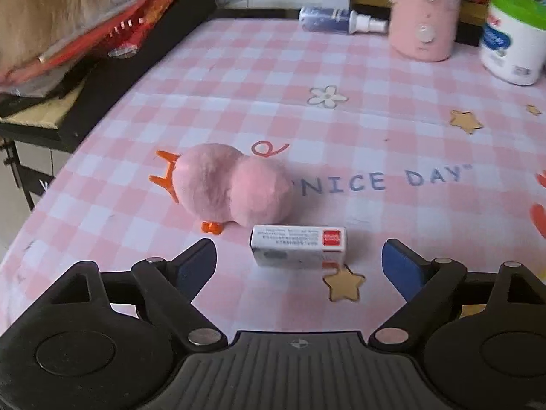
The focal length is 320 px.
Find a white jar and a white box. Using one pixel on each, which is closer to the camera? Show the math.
White jar: at (515, 43), depth ~ 27.8 cm
White box: at (291, 255), depth ~ 17.8 cm
Comparison: 17.8 < 27.8
Closer: white box
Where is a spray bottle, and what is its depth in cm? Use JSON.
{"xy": [334, 20], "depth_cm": 38.1}
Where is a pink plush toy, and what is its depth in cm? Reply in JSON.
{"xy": [231, 183], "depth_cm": 18.6}
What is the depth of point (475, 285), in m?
0.077
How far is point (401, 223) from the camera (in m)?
0.209
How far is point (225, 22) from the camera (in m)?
0.452
